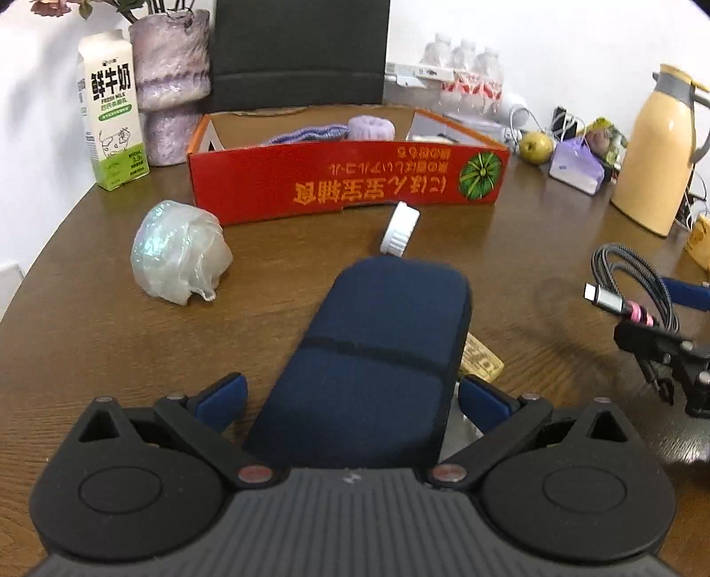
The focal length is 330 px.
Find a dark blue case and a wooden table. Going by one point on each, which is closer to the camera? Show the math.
Dark blue case: pixel (377, 351), depth ≈ 13.6 cm
Wooden table: pixel (89, 355), depth ≈ 15.7 cm
Comparison: 13.6 < 15.7
Answer: dark blue case
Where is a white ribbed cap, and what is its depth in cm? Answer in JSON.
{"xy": [400, 229], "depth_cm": 22.8}
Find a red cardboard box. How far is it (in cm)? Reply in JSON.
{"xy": [346, 180], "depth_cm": 28.2}
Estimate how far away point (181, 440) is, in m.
0.070
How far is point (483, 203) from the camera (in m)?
0.352
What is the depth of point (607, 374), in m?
0.171
